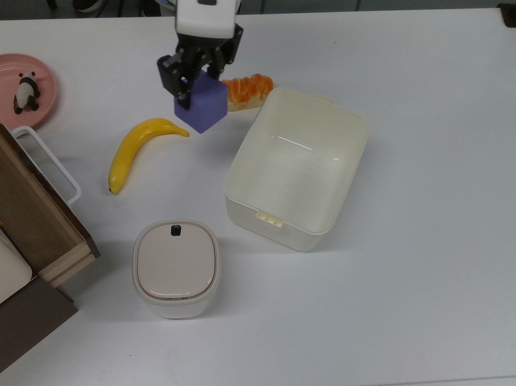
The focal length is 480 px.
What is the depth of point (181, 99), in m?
0.70
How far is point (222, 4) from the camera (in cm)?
52.6
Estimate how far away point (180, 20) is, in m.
0.52
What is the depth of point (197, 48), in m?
0.63
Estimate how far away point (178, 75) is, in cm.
67.6
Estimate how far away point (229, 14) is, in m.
0.53
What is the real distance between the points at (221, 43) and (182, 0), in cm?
10.3
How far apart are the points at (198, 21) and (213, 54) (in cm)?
14.9
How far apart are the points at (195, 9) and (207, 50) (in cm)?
13.0
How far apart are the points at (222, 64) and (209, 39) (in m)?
0.10
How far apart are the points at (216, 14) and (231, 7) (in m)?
0.02
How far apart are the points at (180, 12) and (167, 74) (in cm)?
12.2
